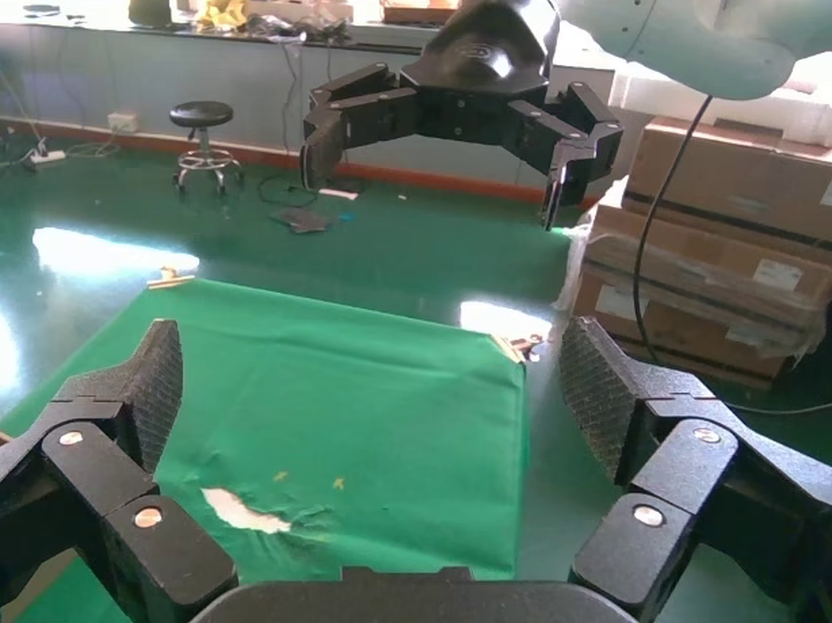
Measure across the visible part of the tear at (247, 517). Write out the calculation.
True size: about 8.8 cm
Endpoints: (203, 494), (276, 533)
Size in pixels = sqrt((276 - 203)^2 + (533 - 494)^2) = 83 px
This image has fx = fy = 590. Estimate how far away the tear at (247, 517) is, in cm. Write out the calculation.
Distance = focal length * true size / size in pixels = 590 * 8.8 / 83 = 62.6 cm
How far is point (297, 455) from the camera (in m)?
0.660
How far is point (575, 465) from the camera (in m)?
1.673
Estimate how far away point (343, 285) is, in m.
2.438
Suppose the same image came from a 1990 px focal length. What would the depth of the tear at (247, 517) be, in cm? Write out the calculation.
Distance = focal length * true size / size in pixels = 1990 * 8.8 / 83 = 211.0 cm
